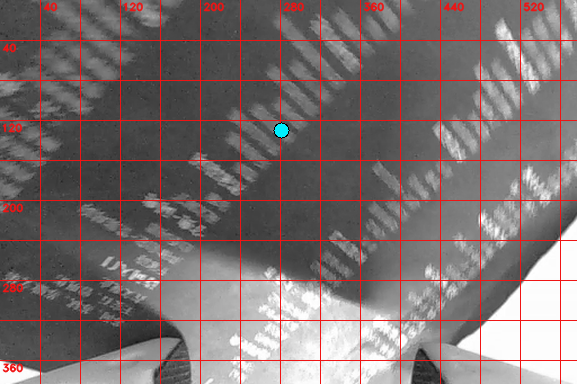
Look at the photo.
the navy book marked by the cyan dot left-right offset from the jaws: left: 0.5 centimeters
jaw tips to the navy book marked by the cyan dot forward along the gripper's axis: 1.1 centimeters
